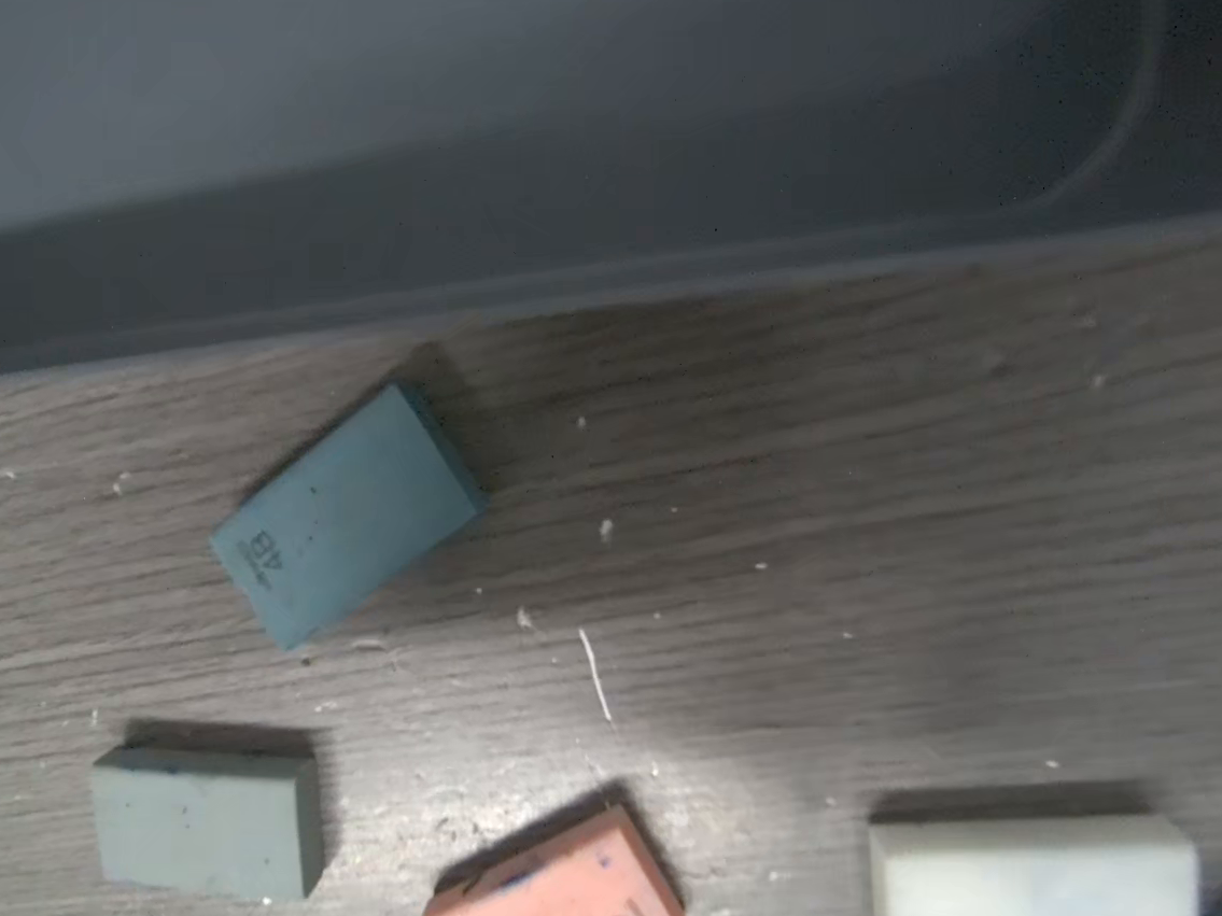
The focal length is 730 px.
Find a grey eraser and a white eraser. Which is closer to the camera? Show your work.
Grey eraser: pixel (209, 825), depth ≈ 14.4 cm
White eraser: pixel (1027, 905), depth ≈ 11.7 cm
Compare the depths: 11.7 < 14.4
Closer to the camera: white eraser
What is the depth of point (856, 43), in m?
0.10
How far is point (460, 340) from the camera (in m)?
0.12
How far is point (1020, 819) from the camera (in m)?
0.12
